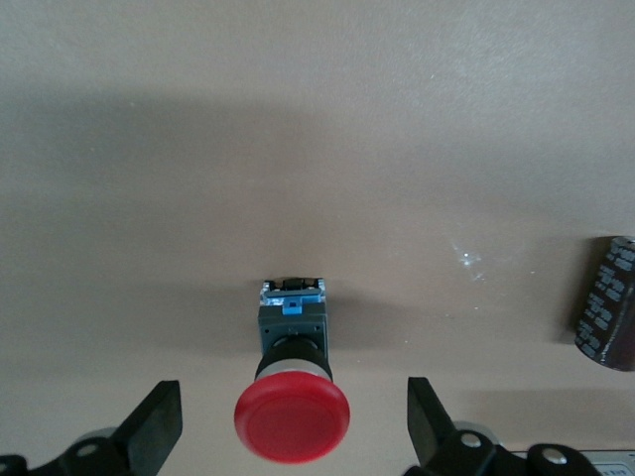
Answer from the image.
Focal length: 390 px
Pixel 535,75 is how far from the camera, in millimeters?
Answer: 162
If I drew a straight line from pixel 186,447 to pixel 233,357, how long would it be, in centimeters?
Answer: 7.1
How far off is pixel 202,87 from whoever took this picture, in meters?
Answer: 0.157
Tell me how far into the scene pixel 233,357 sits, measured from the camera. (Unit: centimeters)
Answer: 20.4
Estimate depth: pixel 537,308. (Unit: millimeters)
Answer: 204
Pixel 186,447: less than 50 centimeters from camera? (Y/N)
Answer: Y
